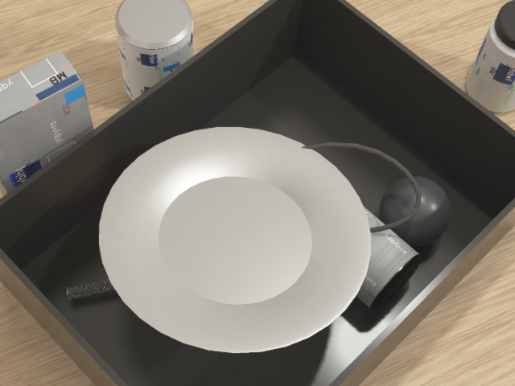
The depth of the can at 152,41 is 801 mm.
The plate at 235,240 and point 337,86 sit about 267 mm from each other.
The depth of the plate at 235,240 is 726 mm.
The depth of point 337,86 is 918 mm.
As the crow flies, point 454,97 to point 498,232 is 128 mm.
The distance from the can at 152,41 to the ball at 426,215 is 300 mm.
